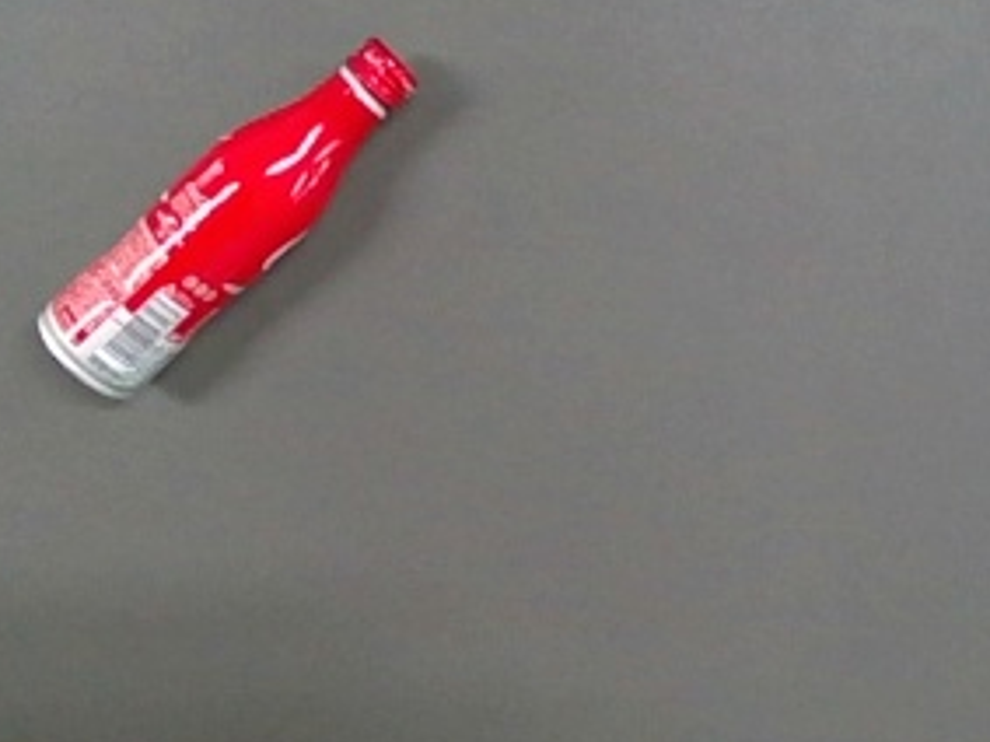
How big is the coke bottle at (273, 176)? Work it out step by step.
Real span ≈ 18.5 cm
Edge pixels: (71, 372), (399, 56)
Span in pixels = √((399 - 71)² + (372 - 56)²) = 455 px
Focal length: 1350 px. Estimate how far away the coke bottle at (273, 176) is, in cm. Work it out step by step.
Depth = focal length × real span / span in pixels = 1350 × 18.5 / 455 = 54.9 cm
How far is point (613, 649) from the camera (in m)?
0.620
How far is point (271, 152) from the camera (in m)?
0.546
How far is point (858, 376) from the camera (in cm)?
60.6
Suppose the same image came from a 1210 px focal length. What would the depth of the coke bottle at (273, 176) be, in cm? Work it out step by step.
Depth = focal length × real span / span in pixels = 1210 × 18.5 / 455 = 49.2 cm
